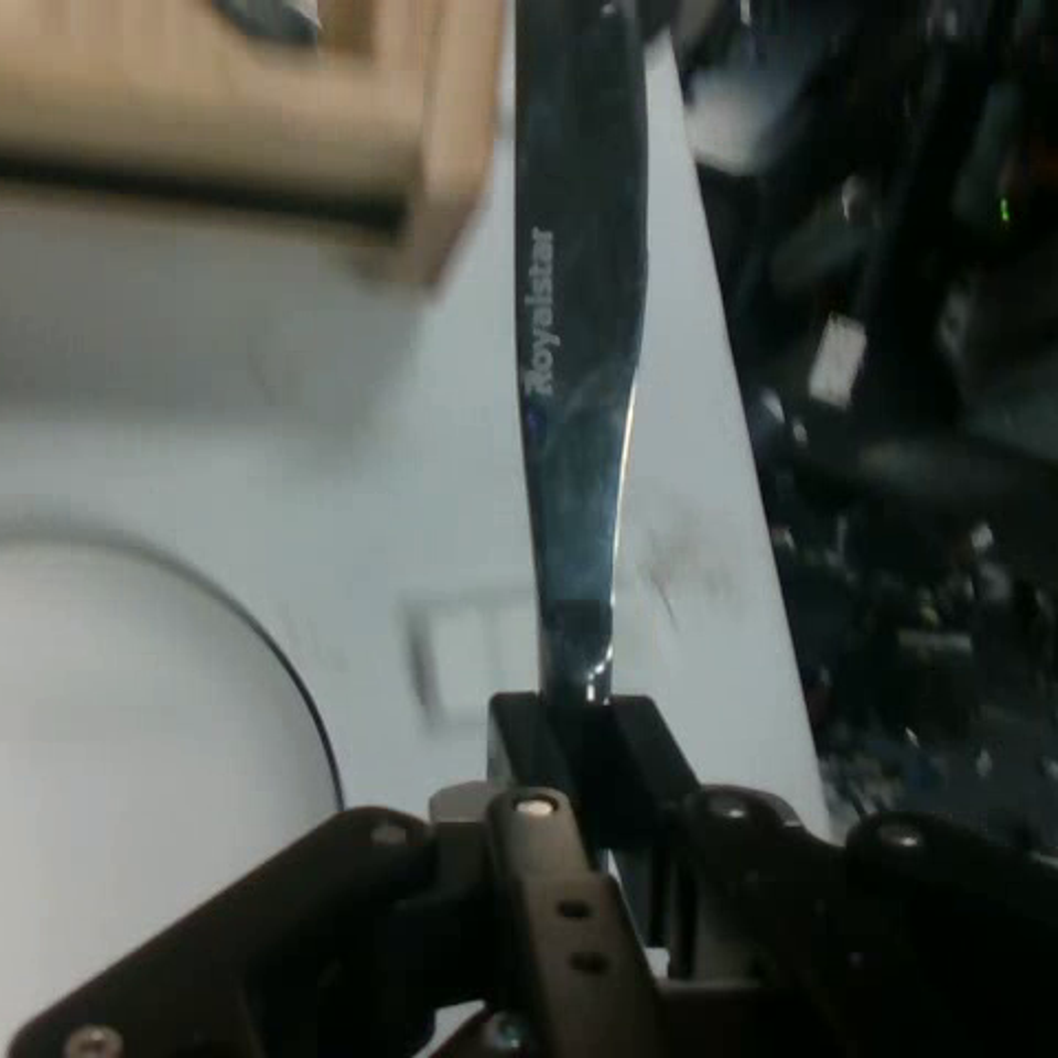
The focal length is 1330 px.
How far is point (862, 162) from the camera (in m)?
0.751
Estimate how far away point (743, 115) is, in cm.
82.1
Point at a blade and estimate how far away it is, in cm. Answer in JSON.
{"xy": [580, 142], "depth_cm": 16.5}
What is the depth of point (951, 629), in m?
0.779
